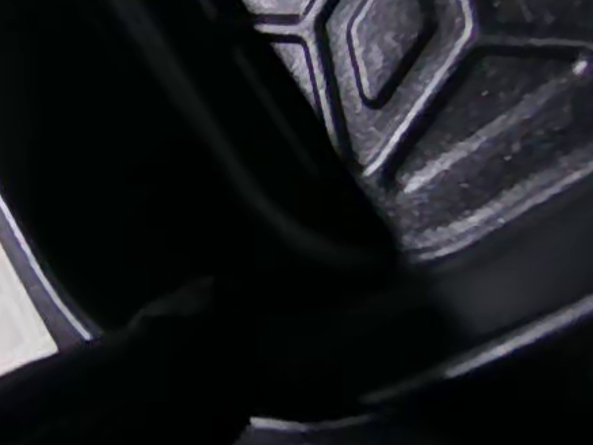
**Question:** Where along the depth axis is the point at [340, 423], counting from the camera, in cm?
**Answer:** approximately 12.4 cm

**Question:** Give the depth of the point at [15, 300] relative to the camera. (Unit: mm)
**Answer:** approximately 557 mm

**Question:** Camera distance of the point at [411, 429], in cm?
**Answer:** approximately 11.8 cm

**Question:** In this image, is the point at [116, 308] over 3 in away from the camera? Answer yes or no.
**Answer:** yes

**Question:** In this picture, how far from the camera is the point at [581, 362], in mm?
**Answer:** approximately 103 mm

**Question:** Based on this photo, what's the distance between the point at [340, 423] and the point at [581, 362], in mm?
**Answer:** approximately 39 mm

